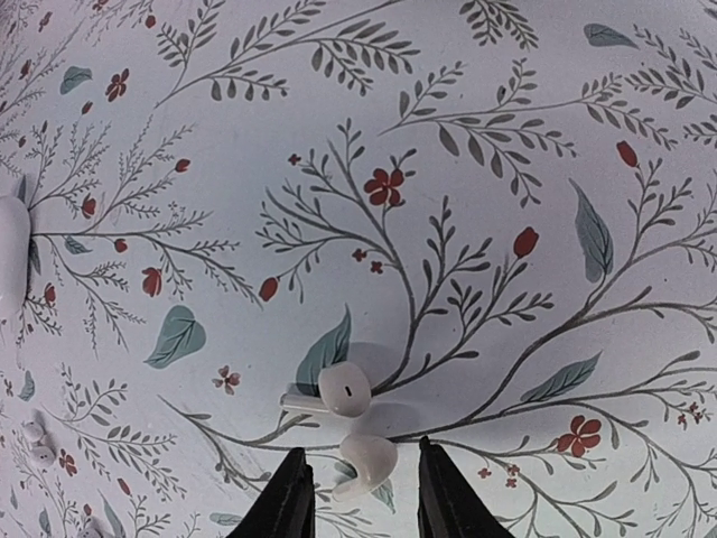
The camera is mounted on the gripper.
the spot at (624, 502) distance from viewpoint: 9.9 centimeters
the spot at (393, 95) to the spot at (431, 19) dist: 3.6 centimeters
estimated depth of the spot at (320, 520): 12.0 centimeters
